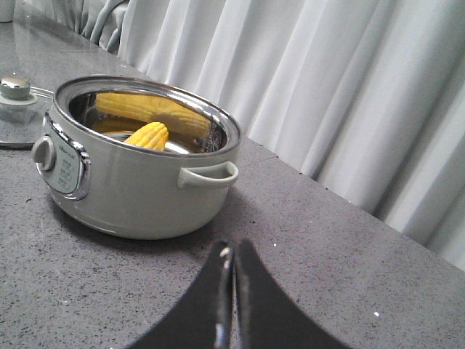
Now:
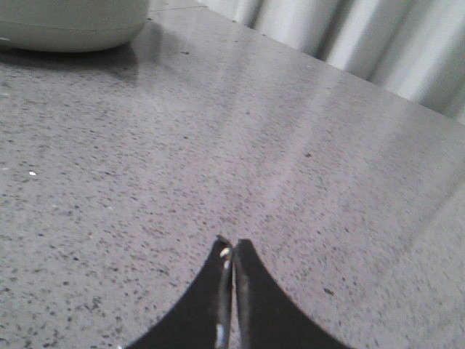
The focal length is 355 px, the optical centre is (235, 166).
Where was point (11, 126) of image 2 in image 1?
[115, 326]
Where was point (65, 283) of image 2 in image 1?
out of view
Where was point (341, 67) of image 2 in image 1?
[400, 227]
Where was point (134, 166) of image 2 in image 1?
out of view
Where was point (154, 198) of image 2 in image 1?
out of view
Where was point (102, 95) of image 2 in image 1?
[181, 284]
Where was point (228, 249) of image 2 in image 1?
on the gripper
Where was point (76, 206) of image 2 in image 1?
out of view
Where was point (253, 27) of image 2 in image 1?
[316, 180]
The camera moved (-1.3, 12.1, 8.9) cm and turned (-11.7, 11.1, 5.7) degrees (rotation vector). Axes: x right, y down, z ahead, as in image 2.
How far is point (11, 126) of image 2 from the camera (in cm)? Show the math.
Match in image 1: (115, 326)
Lens distortion: small
With the camera's turn undone = (115, 326) rotated by (11.7, -11.1, -5.7) degrees = (58, 269)
Disparity in y = 269 − 126 = 143 px
Pixels from centre = 269 − 166 = 103 px
Depth = (focal length × move down − pixels from centre × move ahead) ÷ disparity = (355 × 12.1 − 103 × 8.9) ÷ 143 = (4295.5 − 916.7) ÷ 143 = 3378.8 ÷ 143 = 23.6 cm
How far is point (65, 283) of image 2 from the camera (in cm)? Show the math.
Match in image 1: out of view, so can't triangulate
Estimated depth ≈ 16.6 cm
